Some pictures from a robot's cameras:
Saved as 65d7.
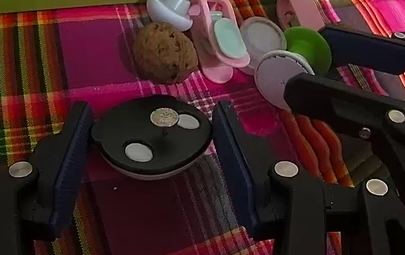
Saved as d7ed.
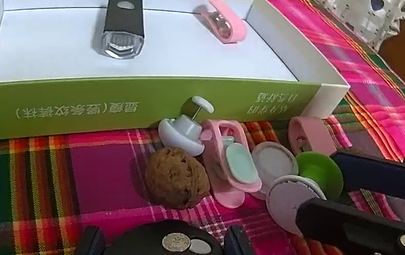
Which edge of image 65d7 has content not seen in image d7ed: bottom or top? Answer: bottom
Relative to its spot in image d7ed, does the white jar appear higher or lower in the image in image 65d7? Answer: higher
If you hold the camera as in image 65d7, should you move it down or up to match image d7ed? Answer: up
